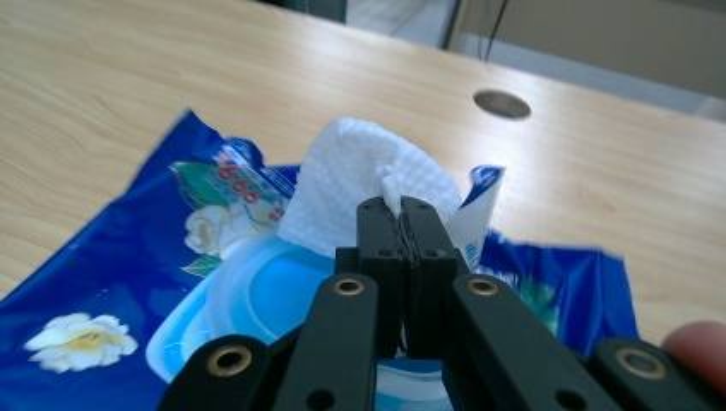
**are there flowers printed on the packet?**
yes, there are white flowers printed on it.

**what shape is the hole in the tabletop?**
it's round, though it looks oval from this angle.

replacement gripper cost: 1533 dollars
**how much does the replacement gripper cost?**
it costs 1533 dollars.

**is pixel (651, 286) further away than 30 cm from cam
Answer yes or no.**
no

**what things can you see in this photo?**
a gripper, wipe, packet, table and fingertip

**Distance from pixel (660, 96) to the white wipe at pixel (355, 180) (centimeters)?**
approx. 202.5 cm

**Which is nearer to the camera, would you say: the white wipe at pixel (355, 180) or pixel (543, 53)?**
the white wipe at pixel (355, 180)

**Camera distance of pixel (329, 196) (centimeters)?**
approx. 12.6 cm

